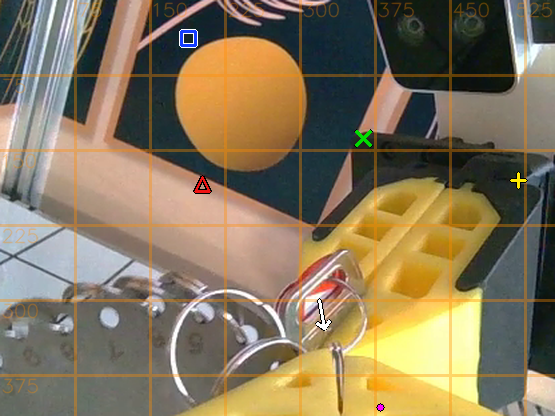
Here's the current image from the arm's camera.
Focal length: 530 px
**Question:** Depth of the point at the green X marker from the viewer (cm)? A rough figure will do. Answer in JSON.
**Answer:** {"result_cm": 18}

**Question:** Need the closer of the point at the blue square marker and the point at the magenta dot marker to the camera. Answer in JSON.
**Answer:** {"result": "point at the magenta dot marker"}

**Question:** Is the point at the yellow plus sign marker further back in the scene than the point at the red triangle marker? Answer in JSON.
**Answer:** {"result": false}

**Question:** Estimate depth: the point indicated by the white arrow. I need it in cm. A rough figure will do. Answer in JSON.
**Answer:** {"result_cm": 11}

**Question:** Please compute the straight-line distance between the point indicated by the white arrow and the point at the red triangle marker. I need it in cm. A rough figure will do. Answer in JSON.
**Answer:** {"result_cm": 65}

